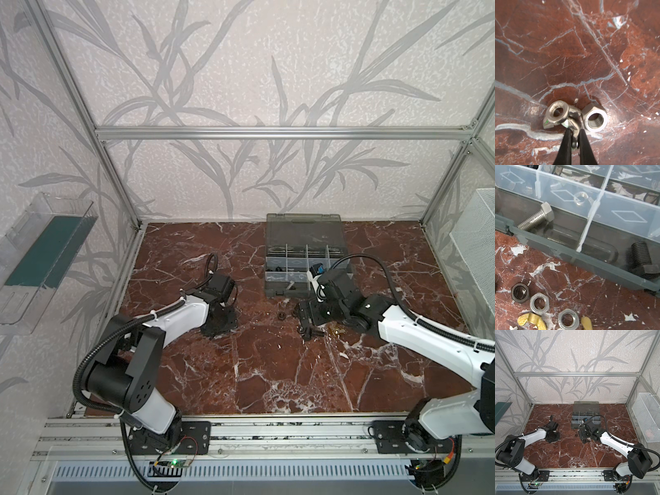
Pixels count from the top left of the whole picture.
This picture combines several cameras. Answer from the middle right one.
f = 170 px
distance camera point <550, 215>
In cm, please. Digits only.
22.5

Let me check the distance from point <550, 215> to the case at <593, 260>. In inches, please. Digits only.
3.2

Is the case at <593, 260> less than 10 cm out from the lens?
no

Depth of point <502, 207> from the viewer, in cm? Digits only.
23.6

